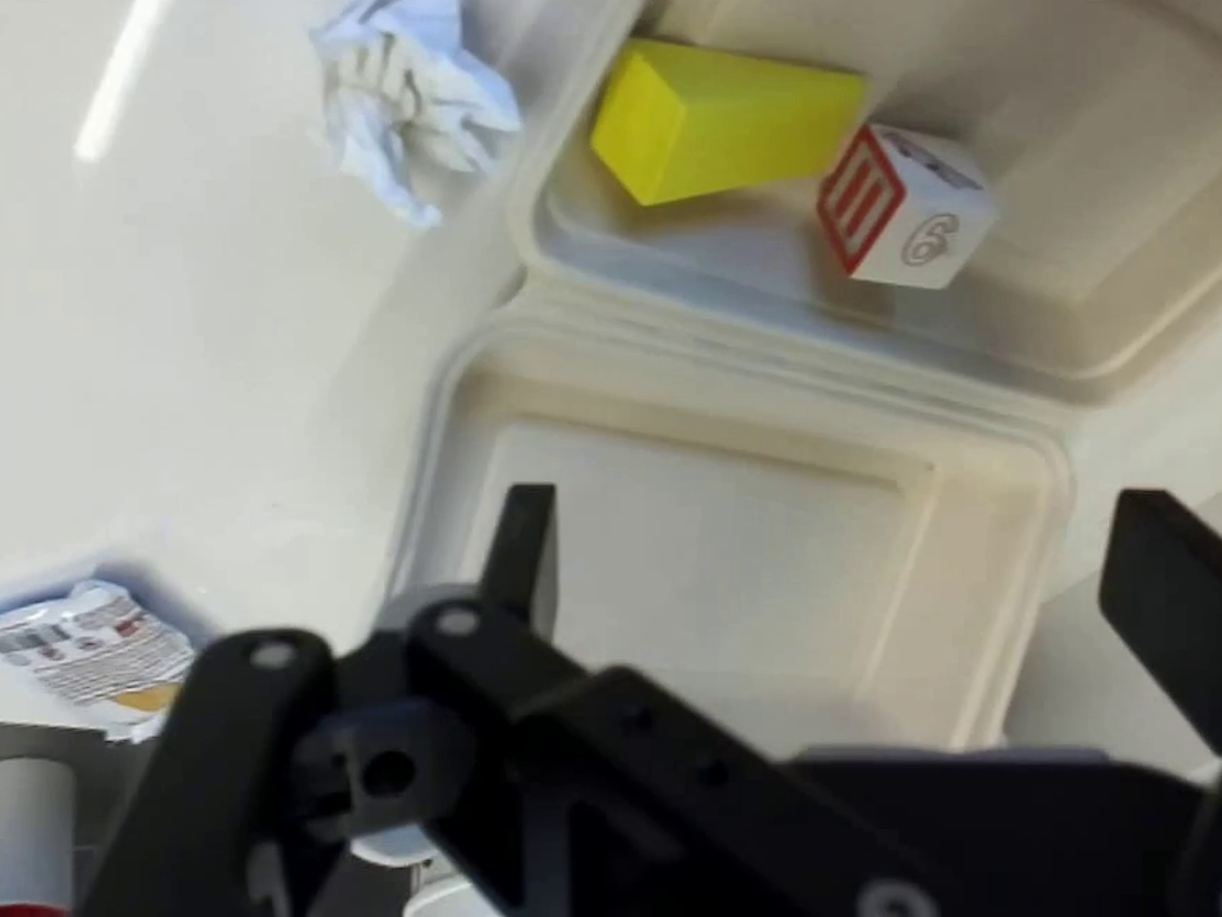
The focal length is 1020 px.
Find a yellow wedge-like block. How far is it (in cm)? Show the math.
Location: (719, 119)
Edges: (714, 192), (737, 54)
Span in the image = sqrt((737 - 714)^2 + (192 - 54)^2) = 140 px
Physical span: about 3.2 cm
Distance = focal length * physical span / span in the image = 1020 * 3.2 / 140 = 23.3 cm
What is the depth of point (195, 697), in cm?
10.1
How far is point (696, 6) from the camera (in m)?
0.231
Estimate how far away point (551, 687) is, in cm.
9.8
